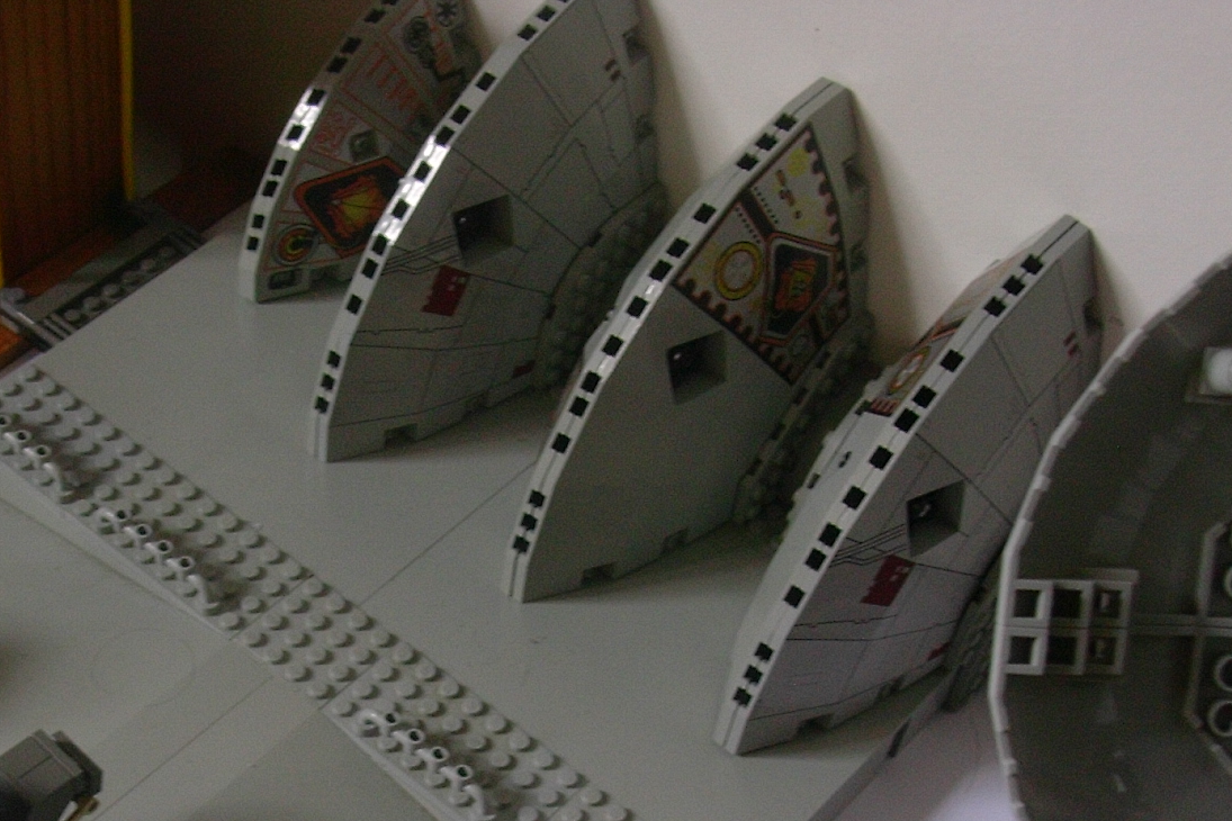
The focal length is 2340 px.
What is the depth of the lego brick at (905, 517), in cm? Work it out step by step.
Opposite edges: (1066, 216), (781, 742)
Actual size ≈ 15.0 cm
Size in the image = √((1066 − 781)² + (742 − 216)²) = 598 px
Distance from the camera = focal length × actual size ÷ size in the image = 2340 × 15.0 ÷ 598 = 58.7 cm
